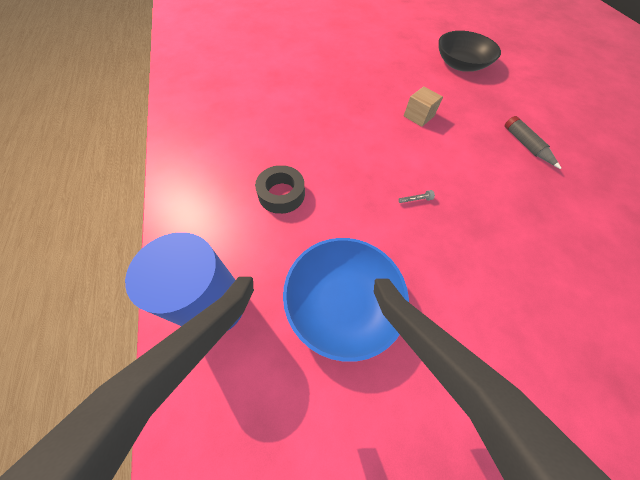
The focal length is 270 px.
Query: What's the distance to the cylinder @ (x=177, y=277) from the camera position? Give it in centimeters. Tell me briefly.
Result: Relative to the camera, the cylinder @ (x=177, y=277) sits at a depth of 16.7 centimeters.
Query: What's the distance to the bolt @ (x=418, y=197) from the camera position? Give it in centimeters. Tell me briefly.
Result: Relative to the camera, the bolt @ (x=418, y=197) sits at a depth of 30.4 centimeters.
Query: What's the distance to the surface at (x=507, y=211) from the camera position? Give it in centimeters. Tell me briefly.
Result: Relative to the camera, the surface at (x=507, y=211) sits at a depth of 30.8 centimeters.
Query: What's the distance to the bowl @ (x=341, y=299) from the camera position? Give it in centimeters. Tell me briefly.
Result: Relative to the camera, the bowl @ (x=341, y=299) sits at a depth of 24.9 centimeters.
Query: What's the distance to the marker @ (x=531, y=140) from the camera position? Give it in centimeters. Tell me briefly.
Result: Relative to the camera, the marker @ (x=531, y=140) sits at a depth of 34.5 centimeters.
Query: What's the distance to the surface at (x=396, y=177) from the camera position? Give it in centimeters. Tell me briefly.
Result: Relative to the camera, the surface at (x=396, y=177) sits at a depth of 32.7 centimeters.
